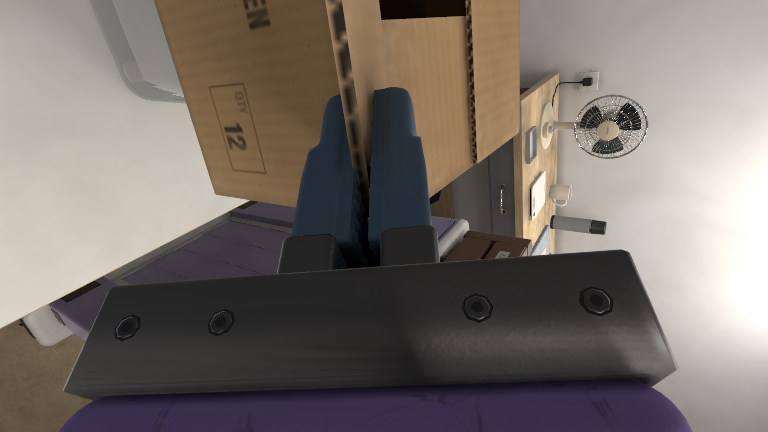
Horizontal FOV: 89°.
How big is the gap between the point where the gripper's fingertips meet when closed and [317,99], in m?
0.084

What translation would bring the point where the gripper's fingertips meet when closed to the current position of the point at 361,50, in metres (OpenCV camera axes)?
(-0.004, -0.017, -0.028)

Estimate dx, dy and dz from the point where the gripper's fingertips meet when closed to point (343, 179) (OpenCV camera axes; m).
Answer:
(-0.008, 0.017, -0.035)

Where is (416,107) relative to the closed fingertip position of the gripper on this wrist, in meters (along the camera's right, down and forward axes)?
(0.019, -0.031, 0.076)

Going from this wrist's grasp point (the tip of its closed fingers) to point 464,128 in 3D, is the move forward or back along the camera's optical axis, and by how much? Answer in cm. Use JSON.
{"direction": "forward", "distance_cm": 12.6}

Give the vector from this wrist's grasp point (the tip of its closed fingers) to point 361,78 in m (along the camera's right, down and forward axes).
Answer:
(-0.003, -0.009, -0.031)

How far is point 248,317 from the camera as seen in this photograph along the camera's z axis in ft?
0.222

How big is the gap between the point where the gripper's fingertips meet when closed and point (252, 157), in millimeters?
145

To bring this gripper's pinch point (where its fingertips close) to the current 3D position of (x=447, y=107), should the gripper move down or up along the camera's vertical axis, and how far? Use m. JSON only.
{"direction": "up", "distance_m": 0.039}

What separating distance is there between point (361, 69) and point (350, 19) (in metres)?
0.013

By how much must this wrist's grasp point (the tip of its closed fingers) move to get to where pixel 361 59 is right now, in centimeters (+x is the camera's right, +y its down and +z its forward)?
(-0.4, -1.4, -2.9)

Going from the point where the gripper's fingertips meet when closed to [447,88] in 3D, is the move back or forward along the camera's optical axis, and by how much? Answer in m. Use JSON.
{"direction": "forward", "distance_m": 0.101}

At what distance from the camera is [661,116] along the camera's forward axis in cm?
177.4

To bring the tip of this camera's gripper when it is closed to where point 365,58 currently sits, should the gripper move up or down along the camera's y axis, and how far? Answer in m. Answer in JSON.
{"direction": "up", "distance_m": 0.018}

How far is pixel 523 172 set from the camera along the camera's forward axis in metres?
1.625

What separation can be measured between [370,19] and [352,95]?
0.052 m

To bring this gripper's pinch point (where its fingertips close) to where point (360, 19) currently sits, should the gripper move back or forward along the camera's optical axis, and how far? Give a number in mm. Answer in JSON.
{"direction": "back", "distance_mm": 25}

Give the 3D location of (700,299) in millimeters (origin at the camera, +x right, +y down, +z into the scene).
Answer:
(1615, 426, 2019)

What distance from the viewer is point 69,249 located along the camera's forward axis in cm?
46.9
